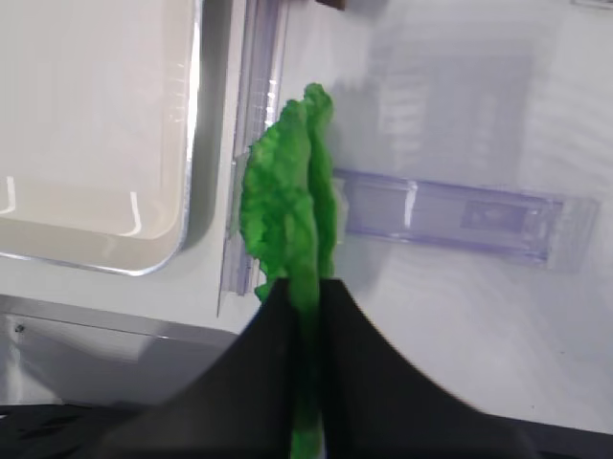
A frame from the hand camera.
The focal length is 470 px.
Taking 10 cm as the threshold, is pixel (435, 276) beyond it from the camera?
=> Yes.
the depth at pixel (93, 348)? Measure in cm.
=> 53.6 cm.
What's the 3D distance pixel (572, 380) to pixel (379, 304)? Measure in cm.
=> 11.8 cm.
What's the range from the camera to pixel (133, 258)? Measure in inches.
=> 9.5 in.
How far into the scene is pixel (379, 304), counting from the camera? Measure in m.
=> 0.262 m.
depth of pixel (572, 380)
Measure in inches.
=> 10.5 in.
